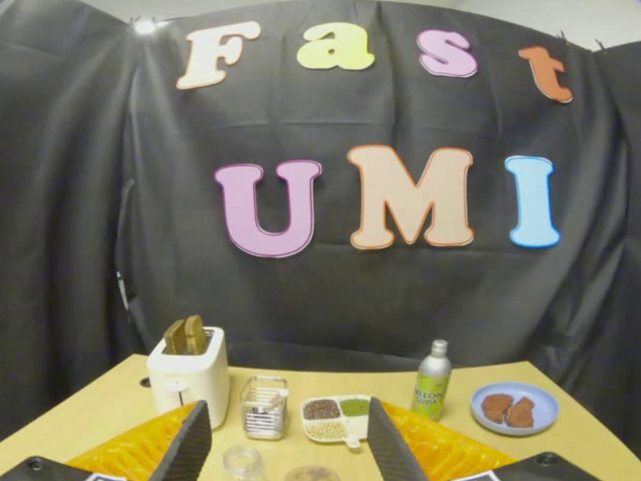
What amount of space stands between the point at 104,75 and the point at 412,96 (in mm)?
966

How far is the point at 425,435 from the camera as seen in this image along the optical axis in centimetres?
9.8

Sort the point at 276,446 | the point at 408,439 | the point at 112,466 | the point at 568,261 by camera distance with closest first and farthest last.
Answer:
the point at 112,466
the point at 408,439
the point at 276,446
the point at 568,261

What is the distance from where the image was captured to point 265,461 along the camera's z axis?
0.40 m

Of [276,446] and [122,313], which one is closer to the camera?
[276,446]

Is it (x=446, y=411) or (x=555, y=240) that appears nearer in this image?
(x=446, y=411)

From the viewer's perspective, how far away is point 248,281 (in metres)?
0.88

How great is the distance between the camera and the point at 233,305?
34.56 inches

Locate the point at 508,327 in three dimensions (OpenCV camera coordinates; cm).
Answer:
(53.5, 26.3, 79.6)

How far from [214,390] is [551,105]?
1318 mm

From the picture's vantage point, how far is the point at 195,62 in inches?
36.14

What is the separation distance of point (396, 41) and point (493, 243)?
0.79 m

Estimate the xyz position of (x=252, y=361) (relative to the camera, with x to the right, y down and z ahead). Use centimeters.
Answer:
(-19.1, 38.9, 86.7)

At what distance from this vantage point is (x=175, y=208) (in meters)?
0.89

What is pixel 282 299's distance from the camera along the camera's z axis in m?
0.87

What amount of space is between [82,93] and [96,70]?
13.0 centimetres

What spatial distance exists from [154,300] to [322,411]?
0.62m

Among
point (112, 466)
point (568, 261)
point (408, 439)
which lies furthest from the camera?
point (568, 261)

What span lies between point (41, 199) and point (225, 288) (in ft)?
1.92

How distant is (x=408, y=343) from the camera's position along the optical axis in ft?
2.75

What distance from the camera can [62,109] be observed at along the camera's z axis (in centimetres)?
65.2

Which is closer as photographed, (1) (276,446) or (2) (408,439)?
(2) (408,439)

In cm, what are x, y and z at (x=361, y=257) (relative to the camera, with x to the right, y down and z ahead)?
(10.6, 5.0, 85.7)
